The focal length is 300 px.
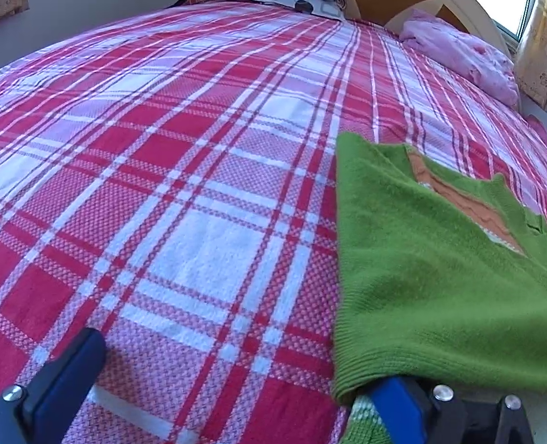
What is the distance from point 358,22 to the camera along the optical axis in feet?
3.438

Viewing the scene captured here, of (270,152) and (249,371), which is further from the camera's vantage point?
(270,152)

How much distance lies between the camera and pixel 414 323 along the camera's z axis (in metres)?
0.100

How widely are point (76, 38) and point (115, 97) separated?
372 mm

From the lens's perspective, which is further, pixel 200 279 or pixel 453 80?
pixel 453 80

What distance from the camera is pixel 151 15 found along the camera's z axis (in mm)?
567

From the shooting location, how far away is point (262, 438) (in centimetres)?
7.8

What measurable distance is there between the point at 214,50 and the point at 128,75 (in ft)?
0.386

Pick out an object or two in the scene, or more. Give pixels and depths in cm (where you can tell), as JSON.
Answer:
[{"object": "green knit sweater", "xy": [441, 265], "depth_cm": 12.8}, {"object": "pink pillow", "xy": [460, 49]}, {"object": "red plaid bed", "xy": [139, 188], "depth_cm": 14.4}]

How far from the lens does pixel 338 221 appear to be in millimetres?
141

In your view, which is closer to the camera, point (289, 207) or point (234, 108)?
point (289, 207)

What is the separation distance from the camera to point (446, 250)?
0.137 m

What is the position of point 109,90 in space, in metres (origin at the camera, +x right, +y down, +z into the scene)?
(-0.144, -0.125, 0.221)

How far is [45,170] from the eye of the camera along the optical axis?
14.2 cm

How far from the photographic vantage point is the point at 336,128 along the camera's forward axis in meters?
0.222

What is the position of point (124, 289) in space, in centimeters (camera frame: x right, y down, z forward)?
(-5.9, 2.7, 10.5)

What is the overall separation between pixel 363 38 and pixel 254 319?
83.6cm

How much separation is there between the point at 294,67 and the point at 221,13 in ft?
1.666
